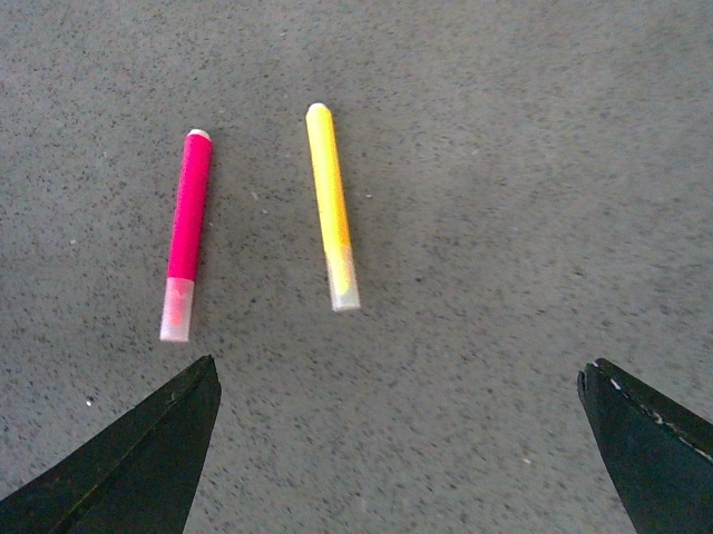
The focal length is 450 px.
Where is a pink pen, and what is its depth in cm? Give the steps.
Location: (198, 145)
Opposite edges: (173, 340), (199, 131)
Size in the image = √((199 - 173)² + (340 - 131)²) = 211 px
Real size ≈ 13.1 cm
Depth = focal length · real size / size in the image = 450 · 13.1 / 211 = 27.9 cm
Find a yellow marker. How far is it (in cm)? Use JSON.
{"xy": [320, 127], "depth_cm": 27.4}
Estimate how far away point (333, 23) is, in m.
0.305
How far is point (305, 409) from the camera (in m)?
0.240
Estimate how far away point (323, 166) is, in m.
0.267
